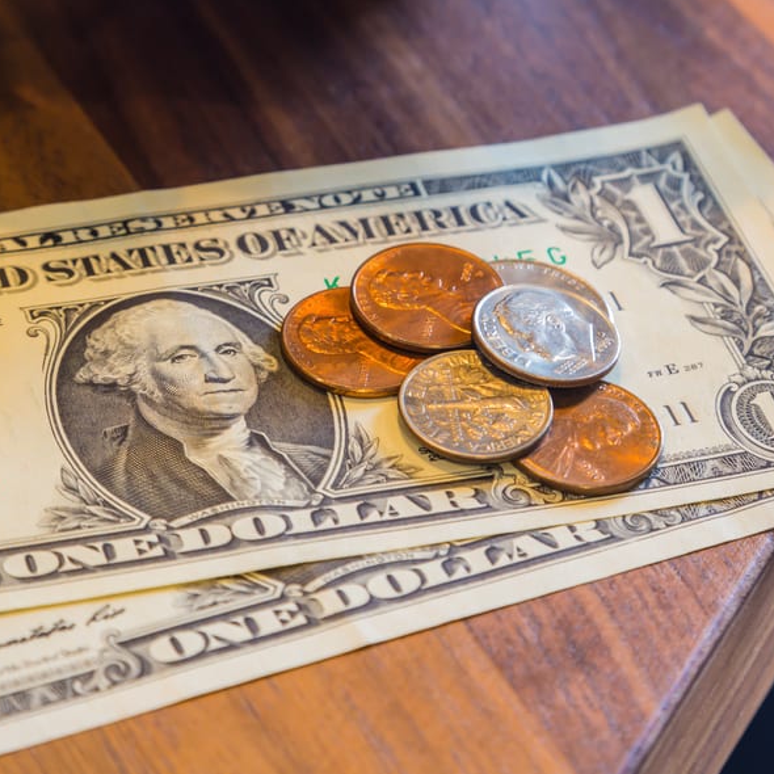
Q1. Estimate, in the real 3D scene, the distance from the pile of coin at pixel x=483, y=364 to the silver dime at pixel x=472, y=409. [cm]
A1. Roughly 0.7 cm.

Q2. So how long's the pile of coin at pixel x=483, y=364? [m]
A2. It's 0.045 m long.

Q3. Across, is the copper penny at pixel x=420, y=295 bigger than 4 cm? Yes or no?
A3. no

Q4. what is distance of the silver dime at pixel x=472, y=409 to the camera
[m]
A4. Looks like 0.256 m.

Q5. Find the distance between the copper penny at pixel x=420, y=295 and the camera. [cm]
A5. Looks like 27.0 cm.

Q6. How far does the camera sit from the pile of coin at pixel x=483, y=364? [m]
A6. Around 0.261 m.

